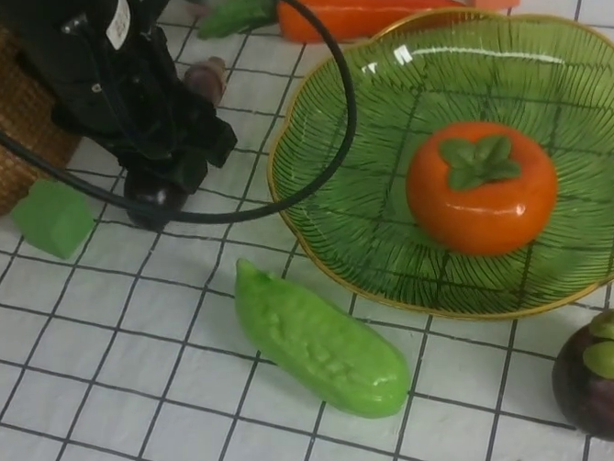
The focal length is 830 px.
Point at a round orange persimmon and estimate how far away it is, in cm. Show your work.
Position in the image: (480, 184)
Edge pixels: (407, 189), (556, 189)
Span in pixels = 556 - 407 = 149 px
Actual span ~ 8.5 cm
Distance from the camera = focal length * actual span / span in pixels = 830 * 8.5 / 149 = 47.3 cm
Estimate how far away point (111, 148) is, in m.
0.49
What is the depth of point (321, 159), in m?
0.58
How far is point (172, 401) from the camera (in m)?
0.50
